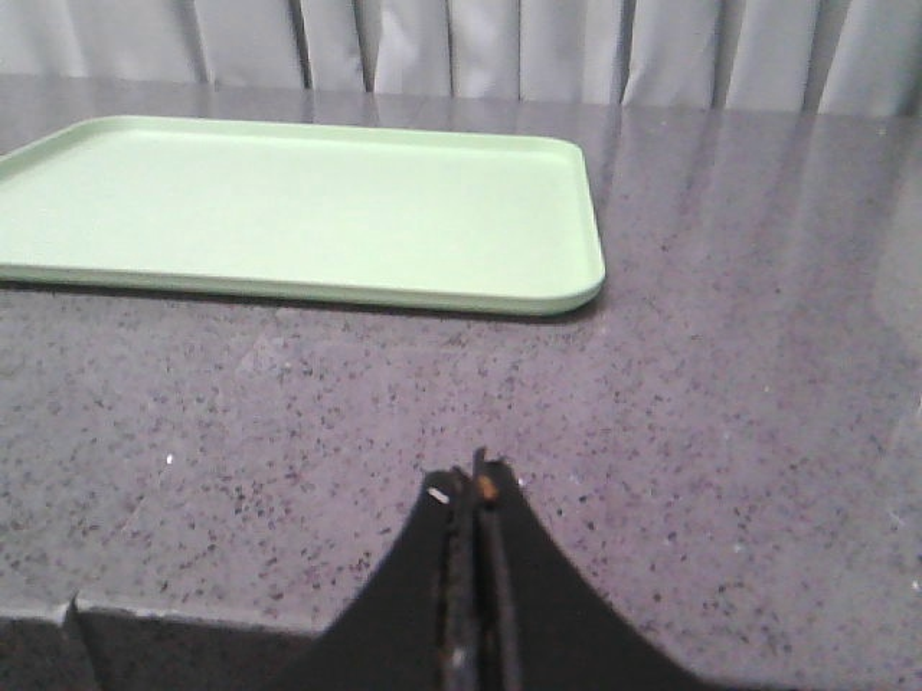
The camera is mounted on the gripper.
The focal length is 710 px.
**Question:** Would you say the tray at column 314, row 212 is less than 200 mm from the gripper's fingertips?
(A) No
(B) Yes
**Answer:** A

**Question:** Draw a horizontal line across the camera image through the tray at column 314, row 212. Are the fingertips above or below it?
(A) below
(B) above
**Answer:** A

